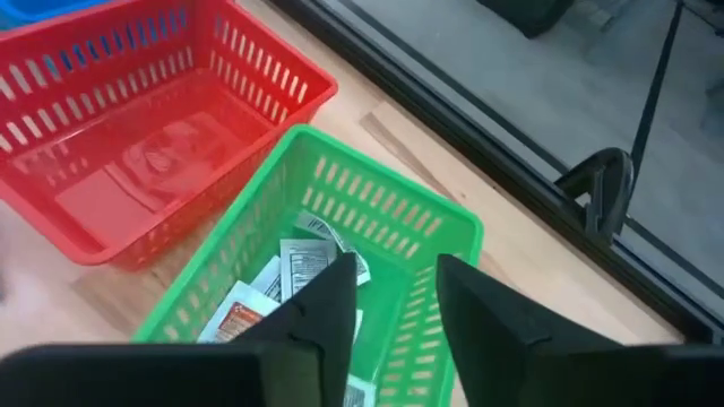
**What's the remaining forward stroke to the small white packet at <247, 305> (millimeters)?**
Roughly 55 millimeters ahead of the tips.

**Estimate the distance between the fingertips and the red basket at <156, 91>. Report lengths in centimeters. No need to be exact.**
roughly 21 centimeters

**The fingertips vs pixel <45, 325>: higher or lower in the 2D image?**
In the 2D image, the fingertips appear higher than pixel <45, 325>.

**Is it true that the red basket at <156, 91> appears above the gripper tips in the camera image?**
Yes.

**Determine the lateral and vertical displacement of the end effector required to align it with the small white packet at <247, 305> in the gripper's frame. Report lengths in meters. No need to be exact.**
The gripper should go 0.07 meters to the left and 0.06 meters down.

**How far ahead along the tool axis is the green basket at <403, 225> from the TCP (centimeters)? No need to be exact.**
10 centimeters in the pointing direction.

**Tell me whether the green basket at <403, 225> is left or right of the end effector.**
My answer: right.

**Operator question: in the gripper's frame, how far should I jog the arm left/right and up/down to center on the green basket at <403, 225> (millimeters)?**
Aligning the claw with the green basket at <403, 225> in the gripper frame takes 12 millimeters to the right and 30 millimeters down.

